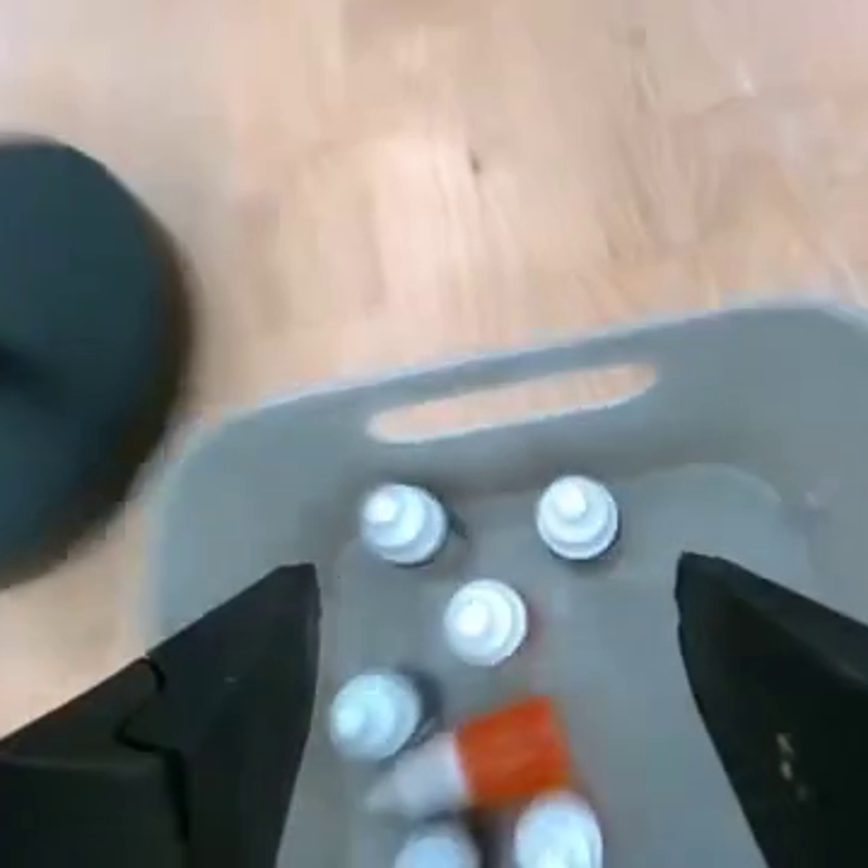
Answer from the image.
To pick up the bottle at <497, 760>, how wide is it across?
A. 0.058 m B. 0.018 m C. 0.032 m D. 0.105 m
B
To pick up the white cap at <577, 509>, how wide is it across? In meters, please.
0.018 m
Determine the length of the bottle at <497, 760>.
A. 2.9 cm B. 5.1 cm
B
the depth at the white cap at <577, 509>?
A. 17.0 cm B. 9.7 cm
A
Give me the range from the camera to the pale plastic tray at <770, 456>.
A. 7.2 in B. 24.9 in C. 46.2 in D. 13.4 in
A
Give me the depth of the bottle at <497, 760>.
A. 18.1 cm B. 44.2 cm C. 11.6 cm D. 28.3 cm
A
